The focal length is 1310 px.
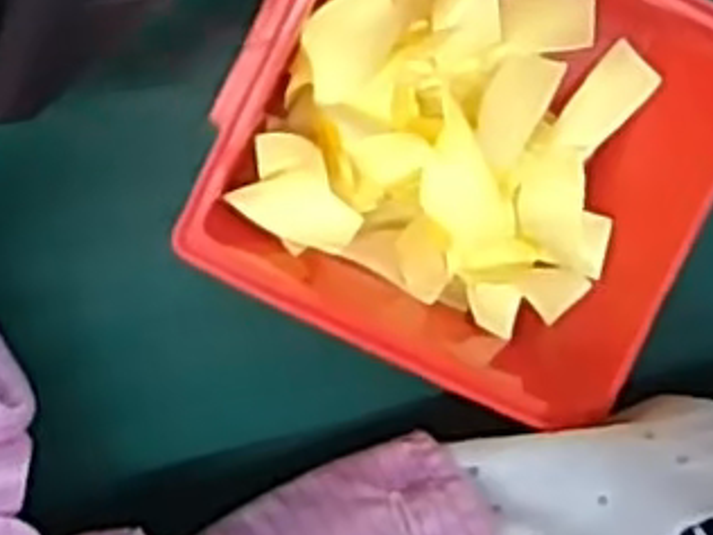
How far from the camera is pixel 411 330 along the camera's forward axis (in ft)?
1.304

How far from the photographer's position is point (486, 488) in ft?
1.134

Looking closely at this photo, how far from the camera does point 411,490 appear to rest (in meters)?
0.342

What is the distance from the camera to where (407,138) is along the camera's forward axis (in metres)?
0.380

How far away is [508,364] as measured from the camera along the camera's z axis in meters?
0.405

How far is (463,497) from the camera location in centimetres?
33.7

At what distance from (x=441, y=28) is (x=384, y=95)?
0.095ft

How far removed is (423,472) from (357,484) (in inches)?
0.69

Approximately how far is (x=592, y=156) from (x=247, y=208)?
109 millimetres

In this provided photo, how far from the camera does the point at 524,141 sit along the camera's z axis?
1.255 feet

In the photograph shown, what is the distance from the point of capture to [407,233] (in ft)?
1.289

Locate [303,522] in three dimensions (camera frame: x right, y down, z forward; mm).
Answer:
(-12, 62, 330)

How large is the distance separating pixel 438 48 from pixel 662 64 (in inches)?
2.79

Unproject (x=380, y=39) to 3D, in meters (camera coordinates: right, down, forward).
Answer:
(0.007, -0.065, 0.372)

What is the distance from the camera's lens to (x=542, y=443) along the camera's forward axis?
34.6cm

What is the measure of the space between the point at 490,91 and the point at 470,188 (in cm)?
3.1

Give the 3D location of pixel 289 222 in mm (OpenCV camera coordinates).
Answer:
(-19, -13, 381)
